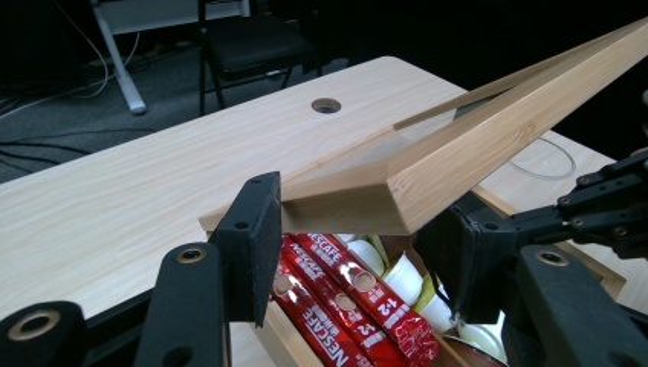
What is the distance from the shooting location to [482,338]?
0.230 meters

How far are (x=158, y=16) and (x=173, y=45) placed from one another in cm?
44.8

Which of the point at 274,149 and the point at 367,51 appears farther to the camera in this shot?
the point at 367,51

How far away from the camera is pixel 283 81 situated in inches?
68.02

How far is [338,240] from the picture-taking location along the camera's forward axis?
0.254 m

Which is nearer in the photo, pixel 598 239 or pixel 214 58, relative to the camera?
pixel 598 239

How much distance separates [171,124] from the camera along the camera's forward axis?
157.9 cm

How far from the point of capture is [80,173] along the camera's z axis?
405mm

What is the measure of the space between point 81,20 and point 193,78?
574mm

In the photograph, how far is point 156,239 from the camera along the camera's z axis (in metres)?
0.341

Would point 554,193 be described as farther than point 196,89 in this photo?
No

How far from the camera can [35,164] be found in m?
1.328

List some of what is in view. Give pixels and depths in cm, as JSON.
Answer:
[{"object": "red Nescafe sticks", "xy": [344, 298], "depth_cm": 22.2}]

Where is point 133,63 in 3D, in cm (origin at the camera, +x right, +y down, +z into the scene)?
(-115.4, -72.8, 199.6)

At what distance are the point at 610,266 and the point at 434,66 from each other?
1.014 meters

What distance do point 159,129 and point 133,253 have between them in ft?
4.555

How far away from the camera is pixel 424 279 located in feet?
0.905

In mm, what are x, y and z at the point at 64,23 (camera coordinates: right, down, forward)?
(-1286, -794, 1634)
